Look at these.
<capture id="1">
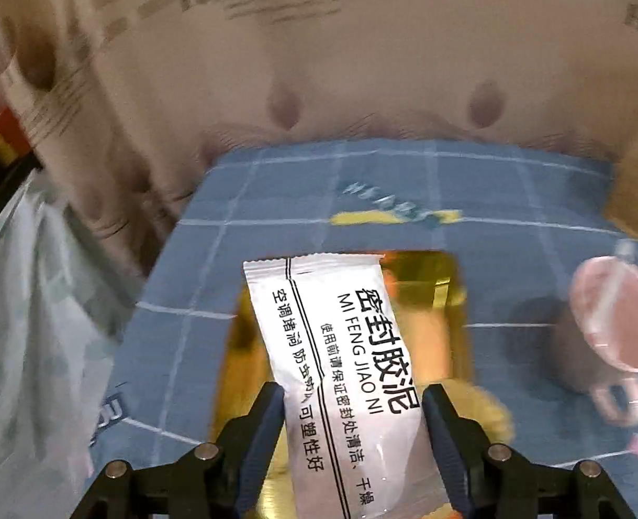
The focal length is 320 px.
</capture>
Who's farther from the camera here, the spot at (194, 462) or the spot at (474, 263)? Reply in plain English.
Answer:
That would be the spot at (474, 263).
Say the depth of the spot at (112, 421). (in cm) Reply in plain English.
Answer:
The spot at (112, 421) sits about 24.8 centimetres away.
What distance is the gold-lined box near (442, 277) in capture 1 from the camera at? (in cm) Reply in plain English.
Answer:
About 25.6 centimetres.
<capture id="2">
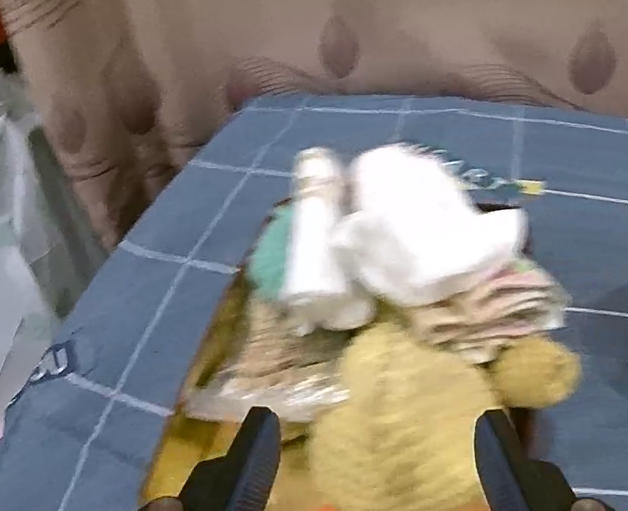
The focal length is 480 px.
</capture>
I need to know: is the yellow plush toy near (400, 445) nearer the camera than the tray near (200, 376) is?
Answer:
Yes
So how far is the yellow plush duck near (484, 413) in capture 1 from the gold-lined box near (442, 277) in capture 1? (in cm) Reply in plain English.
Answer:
Best guess: 13.5 centimetres.
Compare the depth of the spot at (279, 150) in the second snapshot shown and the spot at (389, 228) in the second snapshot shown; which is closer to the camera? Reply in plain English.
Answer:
the spot at (389, 228) in the second snapshot shown
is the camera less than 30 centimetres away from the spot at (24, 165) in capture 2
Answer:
No
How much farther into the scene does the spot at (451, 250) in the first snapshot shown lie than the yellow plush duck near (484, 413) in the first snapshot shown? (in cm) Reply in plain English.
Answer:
by 15.9 centimetres
